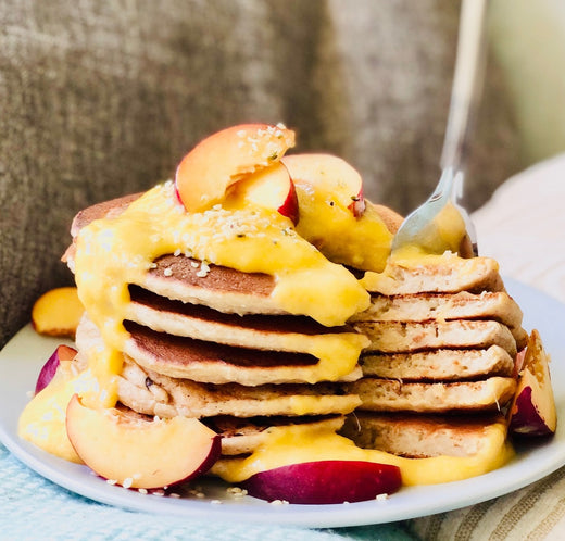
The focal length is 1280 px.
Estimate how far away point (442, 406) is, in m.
0.318
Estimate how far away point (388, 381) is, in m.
0.324
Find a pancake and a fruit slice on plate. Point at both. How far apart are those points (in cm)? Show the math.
Pancake: pixel (226, 397), depth: about 30.9 cm
Fruit slice on plate: pixel (325, 481), depth: about 29.6 cm
Offset across the image: about 3.0 cm
Depth offset = 30.9 - 29.6 = 1.3 cm
Distance = sqrt(offset across the image^2 + depth offset^2) = sqrt(3.0^2 + 1.3^2) = 3.3 cm
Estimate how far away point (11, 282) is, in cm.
40.4
